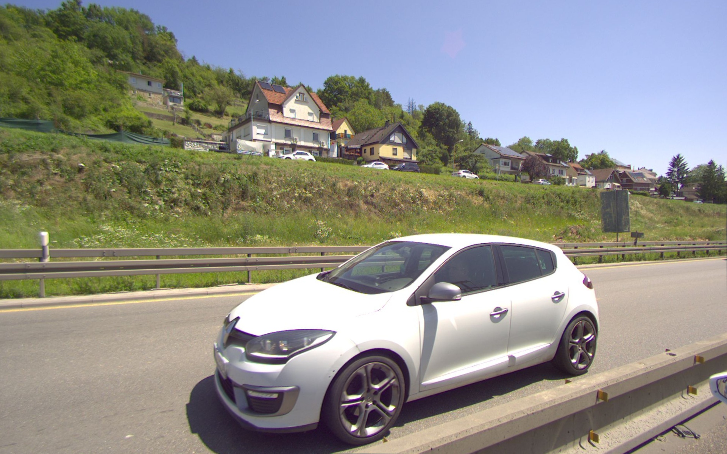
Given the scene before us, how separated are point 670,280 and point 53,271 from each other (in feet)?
51.3

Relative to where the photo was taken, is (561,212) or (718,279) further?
(561,212)

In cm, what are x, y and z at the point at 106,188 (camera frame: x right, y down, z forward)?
(-1284, -197, 1846)

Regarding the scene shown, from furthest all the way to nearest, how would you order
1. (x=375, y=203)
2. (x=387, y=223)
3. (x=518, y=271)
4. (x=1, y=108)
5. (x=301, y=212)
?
1. (x=1, y=108)
2. (x=375, y=203)
3. (x=387, y=223)
4. (x=301, y=212)
5. (x=518, y=271)

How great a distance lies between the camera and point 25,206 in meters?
15.4

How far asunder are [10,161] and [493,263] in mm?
23056

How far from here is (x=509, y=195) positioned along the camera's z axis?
4508cm

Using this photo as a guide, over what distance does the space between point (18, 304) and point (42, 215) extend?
37.5ft

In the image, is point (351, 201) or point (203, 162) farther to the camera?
point (351, 201)

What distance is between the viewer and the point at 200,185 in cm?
2209

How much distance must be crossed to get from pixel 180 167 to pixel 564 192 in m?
47.7

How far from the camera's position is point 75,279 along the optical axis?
889 cm

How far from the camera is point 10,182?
16789mm

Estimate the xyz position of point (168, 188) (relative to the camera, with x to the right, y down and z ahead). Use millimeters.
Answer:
(-10808, -2147, 20332)

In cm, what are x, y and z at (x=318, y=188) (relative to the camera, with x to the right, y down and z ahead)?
(-356, -293, 2784)

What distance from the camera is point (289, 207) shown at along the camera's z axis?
24177 mm

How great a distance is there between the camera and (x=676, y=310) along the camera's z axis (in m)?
7.14

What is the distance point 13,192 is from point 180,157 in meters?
8.96

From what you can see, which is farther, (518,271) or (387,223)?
(387,223)

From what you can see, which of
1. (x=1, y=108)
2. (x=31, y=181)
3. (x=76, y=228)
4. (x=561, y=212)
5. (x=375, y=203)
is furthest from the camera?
(x=561, y=212)

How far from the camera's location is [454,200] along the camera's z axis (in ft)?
125

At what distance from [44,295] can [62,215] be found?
11581mm

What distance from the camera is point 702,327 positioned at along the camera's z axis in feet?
19.4
